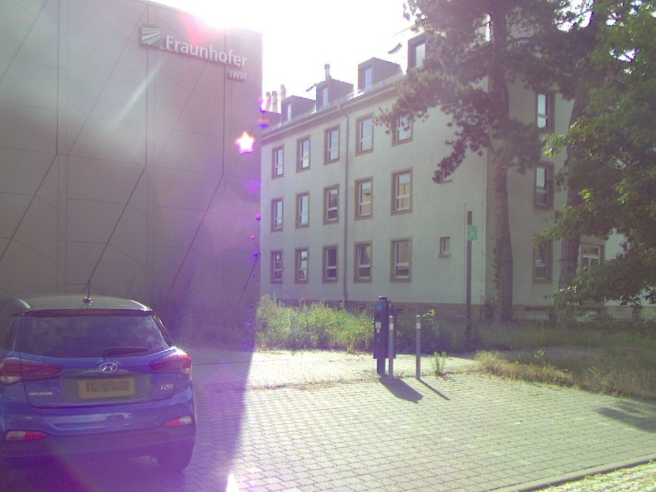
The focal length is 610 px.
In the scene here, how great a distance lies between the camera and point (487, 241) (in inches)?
1135

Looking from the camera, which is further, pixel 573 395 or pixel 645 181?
pixel 645 181

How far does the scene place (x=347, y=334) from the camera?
1543 cm

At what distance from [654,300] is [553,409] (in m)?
6.61

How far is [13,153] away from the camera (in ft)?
53.9

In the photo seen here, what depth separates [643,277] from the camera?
38.4 ft

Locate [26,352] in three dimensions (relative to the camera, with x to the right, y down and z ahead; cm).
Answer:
(-220, 74, 421)

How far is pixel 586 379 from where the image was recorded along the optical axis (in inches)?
439

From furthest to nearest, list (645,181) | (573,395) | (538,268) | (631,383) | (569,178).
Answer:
1. (538,268)
2. (569,178)
3. (645,181)
4. (631,383)
5. (573,395)

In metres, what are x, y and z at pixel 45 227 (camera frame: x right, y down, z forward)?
(-8.11, -0.52, 16.84)

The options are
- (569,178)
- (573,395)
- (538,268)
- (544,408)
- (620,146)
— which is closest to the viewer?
(544,408)

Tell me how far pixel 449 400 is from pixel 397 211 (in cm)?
2429

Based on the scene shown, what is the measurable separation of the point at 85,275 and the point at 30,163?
3405 millimetres

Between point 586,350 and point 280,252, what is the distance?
1116 inches

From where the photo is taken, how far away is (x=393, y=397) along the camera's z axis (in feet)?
28.9

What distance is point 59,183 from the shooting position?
56.2 ft

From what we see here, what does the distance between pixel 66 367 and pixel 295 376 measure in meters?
6.05

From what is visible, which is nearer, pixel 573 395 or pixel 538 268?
pixel 573 395

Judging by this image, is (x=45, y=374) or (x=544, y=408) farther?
(x=544, y=408)

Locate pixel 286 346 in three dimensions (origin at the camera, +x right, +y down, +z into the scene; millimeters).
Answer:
(-959, 2228, 14060)

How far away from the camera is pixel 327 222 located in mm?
37487

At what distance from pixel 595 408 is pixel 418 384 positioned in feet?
8.48

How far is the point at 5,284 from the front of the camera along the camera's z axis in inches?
633
